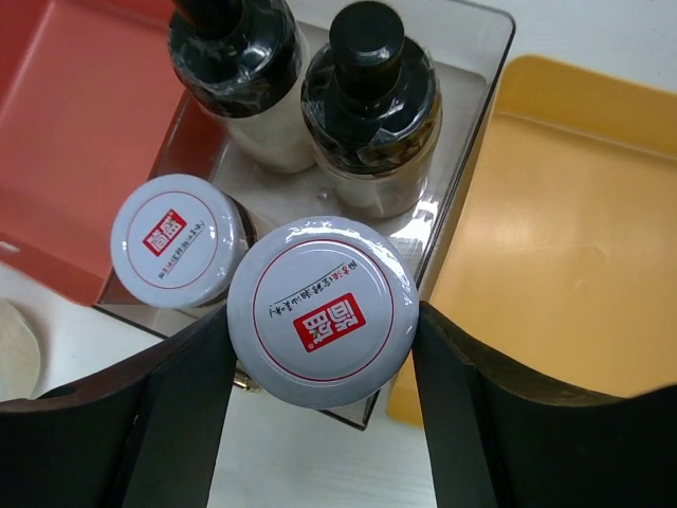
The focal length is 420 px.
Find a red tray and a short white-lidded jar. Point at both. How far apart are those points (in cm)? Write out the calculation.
Red tray: pixel (90, 87), depth ≈ 31.1 cm
Short white-lidded jar: pixel (323, 301), depth ≈ 13.0 cm
Offset across the image ≈ 23.1 cm
Depth offset = 31.1 - 13.0 = 18.1 cm
Total distance = √(offset across the image² + depth offset²) = √(23.1² + 18.1²) = 29.3 cm
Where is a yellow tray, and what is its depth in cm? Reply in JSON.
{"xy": [557, 274], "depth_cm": 25.5}
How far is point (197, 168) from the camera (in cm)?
27.3
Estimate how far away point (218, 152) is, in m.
0.290
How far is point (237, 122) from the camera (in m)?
0.200
